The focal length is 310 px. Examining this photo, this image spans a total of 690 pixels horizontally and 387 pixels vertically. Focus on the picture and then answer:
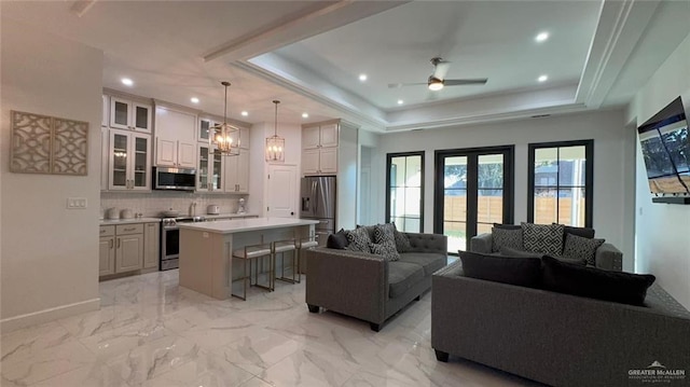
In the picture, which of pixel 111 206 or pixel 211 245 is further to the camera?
pixel 111 206

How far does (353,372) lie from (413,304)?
5.49 ft

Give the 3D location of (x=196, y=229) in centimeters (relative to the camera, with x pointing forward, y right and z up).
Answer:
(404, -193, -46)

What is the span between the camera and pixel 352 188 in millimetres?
6520

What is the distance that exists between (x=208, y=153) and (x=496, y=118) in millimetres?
5450

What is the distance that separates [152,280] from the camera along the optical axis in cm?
452

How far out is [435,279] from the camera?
2566 mm

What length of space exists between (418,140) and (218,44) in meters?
4.84

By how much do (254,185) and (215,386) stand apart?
4888 millimetres

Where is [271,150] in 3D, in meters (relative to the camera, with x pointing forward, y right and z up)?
(4.75, -1.13, 0.66)

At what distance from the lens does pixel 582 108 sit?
16.5 ft

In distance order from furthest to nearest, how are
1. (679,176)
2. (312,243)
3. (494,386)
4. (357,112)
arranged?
(357,112) > (312,243) > (679,176) > (494,386)

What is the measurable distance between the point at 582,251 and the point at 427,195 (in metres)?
3.18

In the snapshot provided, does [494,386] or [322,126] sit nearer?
[494,386]

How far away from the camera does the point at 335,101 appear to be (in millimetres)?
5152

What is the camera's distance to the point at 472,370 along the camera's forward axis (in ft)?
7.92

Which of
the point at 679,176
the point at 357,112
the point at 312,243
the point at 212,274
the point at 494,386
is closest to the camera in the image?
the point at 494,386

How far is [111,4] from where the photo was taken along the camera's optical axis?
8.54ft

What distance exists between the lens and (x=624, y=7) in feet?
7.81

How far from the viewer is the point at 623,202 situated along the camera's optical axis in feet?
16.6

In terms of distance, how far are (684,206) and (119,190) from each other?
6974mm

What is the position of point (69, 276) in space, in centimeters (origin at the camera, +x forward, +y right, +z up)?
(325, -289, -87)
